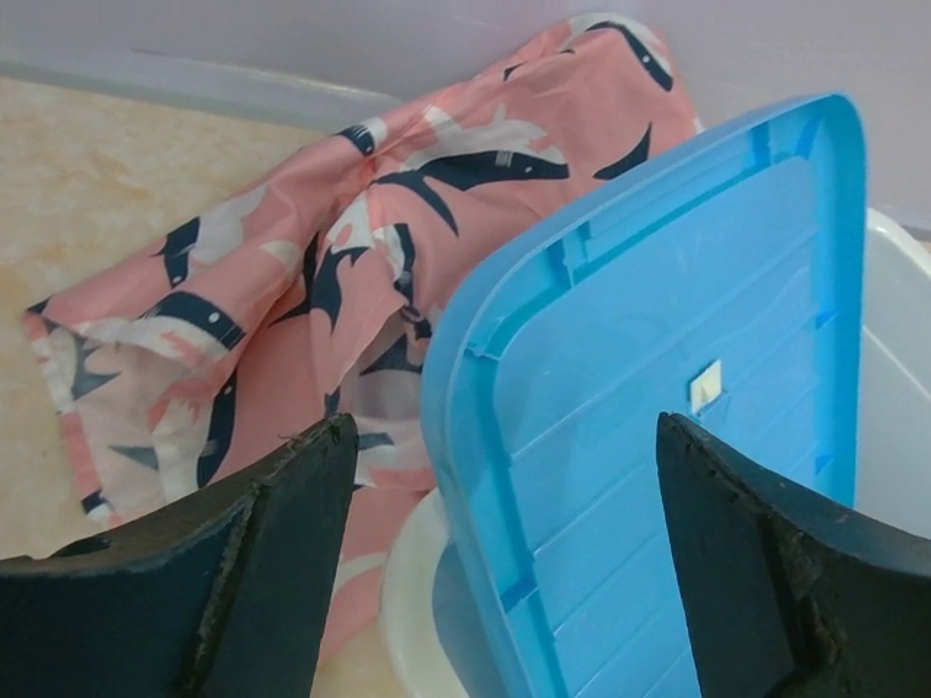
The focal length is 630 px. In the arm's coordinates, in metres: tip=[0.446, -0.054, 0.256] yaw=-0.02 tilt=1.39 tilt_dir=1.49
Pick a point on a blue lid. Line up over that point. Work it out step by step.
Blue lid: at (668, 304)
Spot straight below the gripper: (471, 474)
Gap right in the image ≈ 0.067 m
Gap up in the image ≈ 0.064 m
Image right, in the arm's axes = (cos(yaw), sin(yaw)) = (cos(-0.02), sin(-0.02)) = (1.000, -0.020)
Image up, in the arm's axes = (-sin(yaw), cos(yaw)) = (0.020, 1.000)
Move = gap right * image right + gap up * image up = 0.067 * (1.000, -0.020) + 0.064 * (0.020, 1.000) = (0.068, 0.063) m
Target = tip + move = (0.446, -0.054) + (0.068, 0.063) = (0.514, 0.009) m
Length of the move = sqrt(0.068^2 + 0.063^2) = 0.093 m
Lined up already (within 0.02 m)? 0.093 >= 0.02, so no
